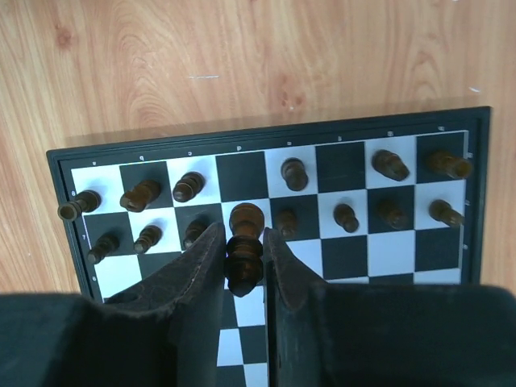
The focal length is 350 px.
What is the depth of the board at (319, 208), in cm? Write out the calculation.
Physical span ≈ 31.3 cm
Edges: (66, 232), (483, 194)
Span in pixels = √((483 − 66)² + (232 − 194)²) = 419 px
Depth = focal length × physical span / span in pixels = 350 × 31.3 / 419 = 26.1 cm
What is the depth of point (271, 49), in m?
0.249
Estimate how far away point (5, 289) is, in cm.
30.3
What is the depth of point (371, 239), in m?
0.262
